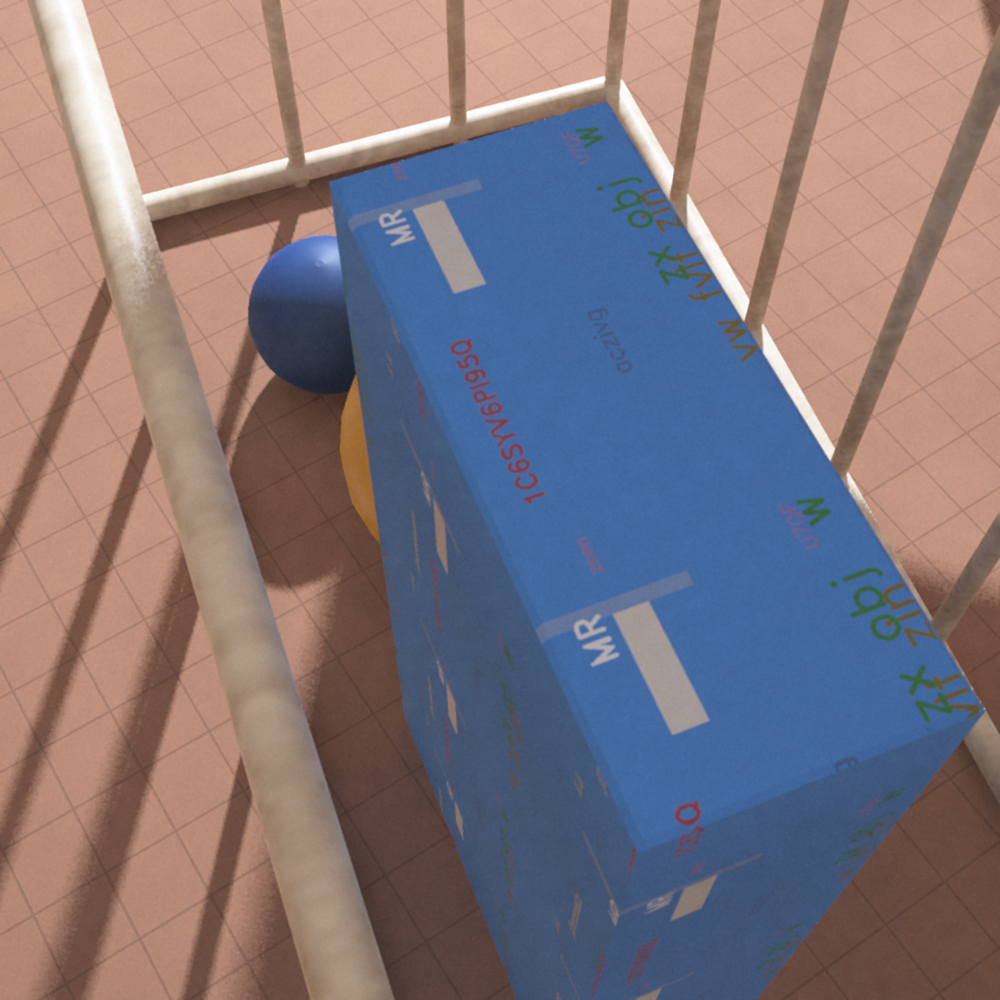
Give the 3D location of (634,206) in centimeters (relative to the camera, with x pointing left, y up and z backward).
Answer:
(-1.6, 3.5, -16.8)

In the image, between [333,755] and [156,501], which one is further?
[156,501]

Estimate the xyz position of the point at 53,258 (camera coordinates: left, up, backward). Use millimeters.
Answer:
(124, 67, -390)

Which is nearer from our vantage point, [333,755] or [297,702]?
[297,702]

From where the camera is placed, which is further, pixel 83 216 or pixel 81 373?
pixel 83 216

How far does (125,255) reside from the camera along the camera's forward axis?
0.175 meters

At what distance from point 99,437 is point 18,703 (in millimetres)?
73

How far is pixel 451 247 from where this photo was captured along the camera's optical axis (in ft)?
0.541

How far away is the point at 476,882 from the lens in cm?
28.7

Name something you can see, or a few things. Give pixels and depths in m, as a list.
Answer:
- ball (304, 317): 0.336 m

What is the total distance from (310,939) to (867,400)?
8.58 inches

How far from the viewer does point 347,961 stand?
0.131m

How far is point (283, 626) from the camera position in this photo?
0.333 m

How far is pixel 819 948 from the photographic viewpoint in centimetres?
29.5

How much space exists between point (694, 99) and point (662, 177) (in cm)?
3.9

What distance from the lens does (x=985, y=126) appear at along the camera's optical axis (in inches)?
9.59

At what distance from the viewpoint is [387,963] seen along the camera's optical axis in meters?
0.293

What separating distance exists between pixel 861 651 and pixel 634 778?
0.027 m
